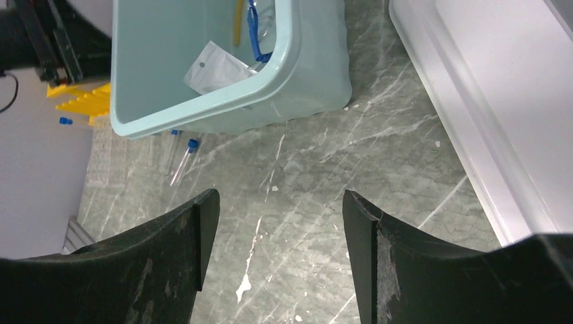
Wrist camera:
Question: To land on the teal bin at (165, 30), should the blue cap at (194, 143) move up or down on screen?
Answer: up

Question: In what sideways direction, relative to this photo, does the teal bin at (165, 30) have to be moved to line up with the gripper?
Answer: right

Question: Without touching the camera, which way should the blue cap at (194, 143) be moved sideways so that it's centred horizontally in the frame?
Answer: right

